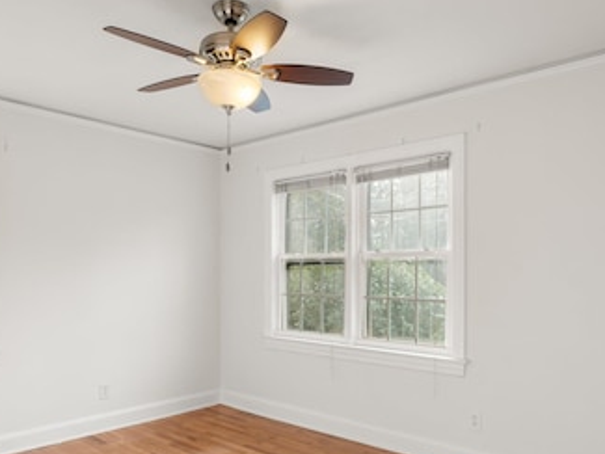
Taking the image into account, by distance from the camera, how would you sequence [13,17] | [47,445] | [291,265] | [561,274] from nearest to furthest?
[13,17], [561,274], [47,445], [291,265]

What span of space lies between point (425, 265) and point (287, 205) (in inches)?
61.8

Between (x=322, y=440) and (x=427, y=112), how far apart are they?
266cm

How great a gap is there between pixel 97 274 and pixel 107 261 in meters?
0.14

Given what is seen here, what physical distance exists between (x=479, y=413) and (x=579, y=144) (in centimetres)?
183

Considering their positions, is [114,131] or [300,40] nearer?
[300,40]

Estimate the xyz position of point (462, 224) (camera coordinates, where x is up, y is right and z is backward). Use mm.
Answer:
(2, 1103, -3684)

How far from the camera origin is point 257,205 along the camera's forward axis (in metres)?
5.11

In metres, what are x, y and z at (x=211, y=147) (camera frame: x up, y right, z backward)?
(0.76, -0.91, -5.41)

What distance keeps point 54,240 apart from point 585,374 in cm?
387

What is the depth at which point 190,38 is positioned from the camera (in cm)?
298

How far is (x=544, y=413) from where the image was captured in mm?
3224

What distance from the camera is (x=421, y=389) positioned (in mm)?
3783

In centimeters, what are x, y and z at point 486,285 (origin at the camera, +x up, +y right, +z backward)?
(-41, 124, -355)

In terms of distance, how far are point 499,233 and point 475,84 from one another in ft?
3.33

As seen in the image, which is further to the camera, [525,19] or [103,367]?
[103,367]

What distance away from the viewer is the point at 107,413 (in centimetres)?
435

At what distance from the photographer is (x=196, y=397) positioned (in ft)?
16.5

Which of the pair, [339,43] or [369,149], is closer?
[339,43]

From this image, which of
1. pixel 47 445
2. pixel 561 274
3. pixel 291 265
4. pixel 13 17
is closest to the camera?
pixel 13 17

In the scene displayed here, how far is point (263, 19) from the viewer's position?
87.0 inches

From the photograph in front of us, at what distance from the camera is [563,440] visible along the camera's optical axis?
3.13 m

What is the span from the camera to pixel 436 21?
2804mm
